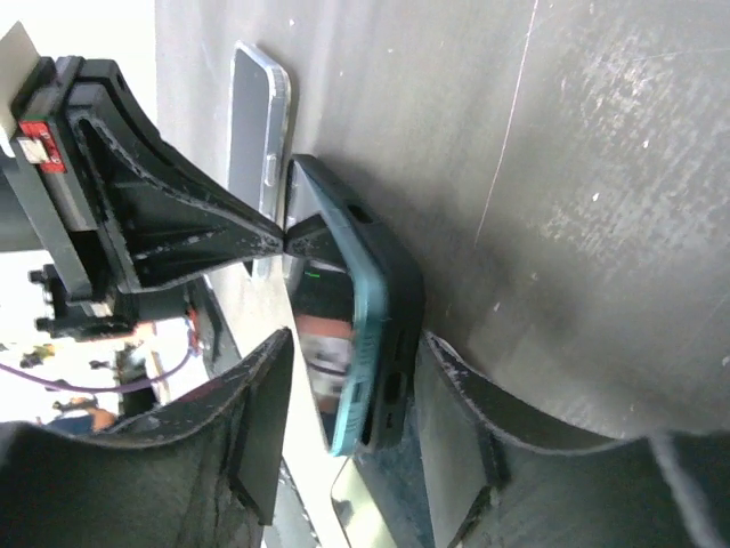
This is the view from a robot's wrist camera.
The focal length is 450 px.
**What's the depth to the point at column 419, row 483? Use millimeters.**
179 millimeters

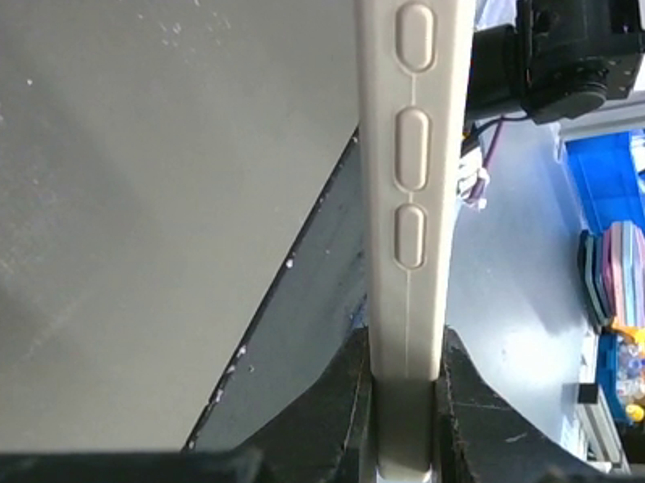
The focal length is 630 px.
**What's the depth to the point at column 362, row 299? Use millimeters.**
365 millimeters

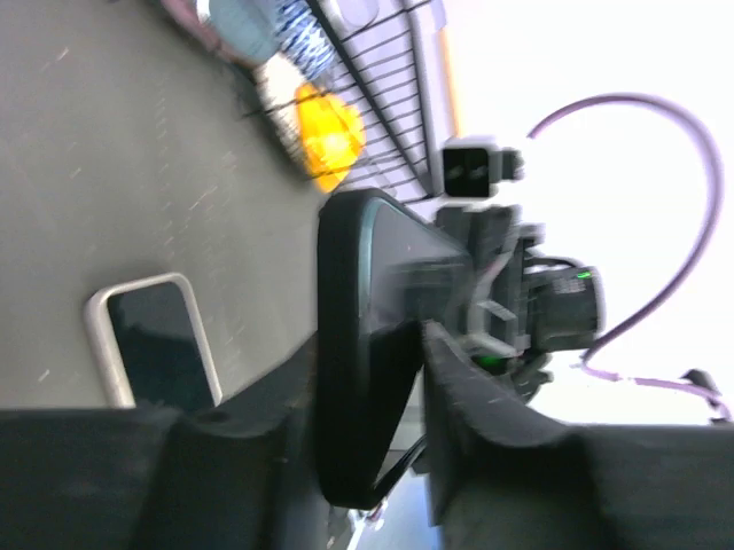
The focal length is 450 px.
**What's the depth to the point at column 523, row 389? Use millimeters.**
401 millimeters

